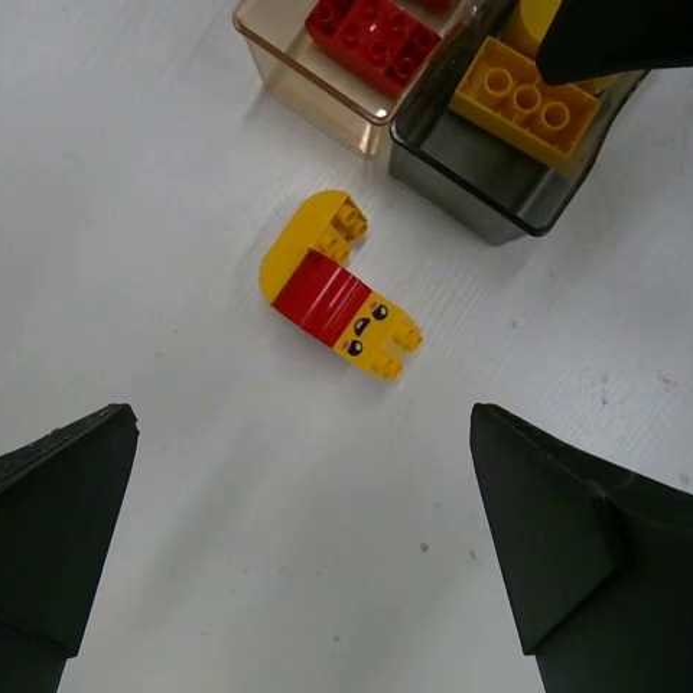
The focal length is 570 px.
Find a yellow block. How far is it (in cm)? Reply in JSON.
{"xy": [504, 94], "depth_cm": 26.8}
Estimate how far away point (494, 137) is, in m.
0.293
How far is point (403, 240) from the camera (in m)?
0.298
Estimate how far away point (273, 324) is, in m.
0.302
